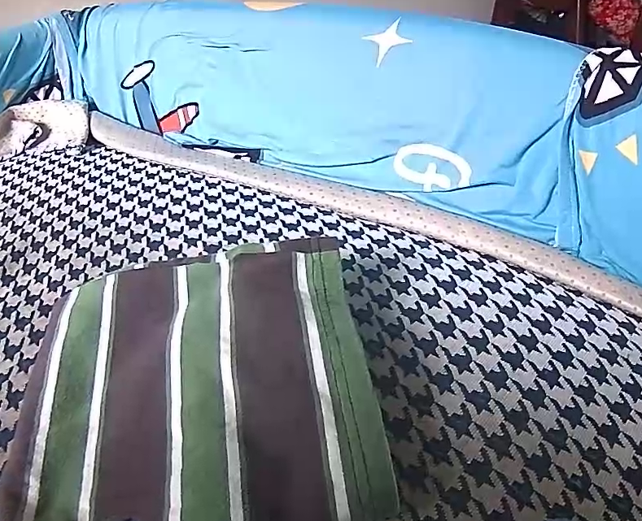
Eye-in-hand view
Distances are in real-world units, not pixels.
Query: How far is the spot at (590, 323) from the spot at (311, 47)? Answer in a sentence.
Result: In the real scene, the spot at (590, 323) and the spot at (311, 47) are separated by 15 inches, point to point.
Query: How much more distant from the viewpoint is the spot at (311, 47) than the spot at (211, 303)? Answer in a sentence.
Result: The depth of the spot at (311, 47) exceeds that of the spot at (211, 303) by 9 inches.
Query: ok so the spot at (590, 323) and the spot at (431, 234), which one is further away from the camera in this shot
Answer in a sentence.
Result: Between the spot at (590, 323) and the spot at (431, 234), the object deeper in the scene is the spot at (431, 234).
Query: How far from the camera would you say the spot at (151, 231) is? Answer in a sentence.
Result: The camera is separated from the spot at (151, 231) by 21 inches.
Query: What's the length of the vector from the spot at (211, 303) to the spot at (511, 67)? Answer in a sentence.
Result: Taking depth into account, the spot at (211, 303) and the spot at (511, 67) are 13 inches apart.
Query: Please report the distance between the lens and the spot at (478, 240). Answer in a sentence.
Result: The range from the camera to the spot at (478, 240) is 20 inches.
